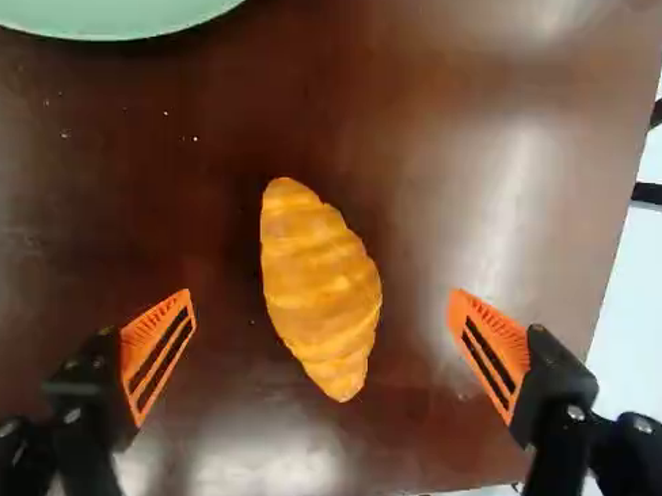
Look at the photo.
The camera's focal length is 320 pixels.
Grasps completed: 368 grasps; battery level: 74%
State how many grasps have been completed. 368 grasps
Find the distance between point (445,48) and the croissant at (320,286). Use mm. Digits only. 165
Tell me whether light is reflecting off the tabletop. Yes, it has bright reflections.
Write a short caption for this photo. An orange gripper is poised over a golden, ridged croissant on a dark brown table.
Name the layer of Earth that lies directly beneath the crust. The mantle
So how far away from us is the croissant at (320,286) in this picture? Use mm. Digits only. 171
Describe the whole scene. A golden-brown croissant lies on a shiny dark brown table between two orange gripper fingers with black mounts. Part of a pale green rounded object shows at the top left, and a white area is visible beyond the table's right edge.
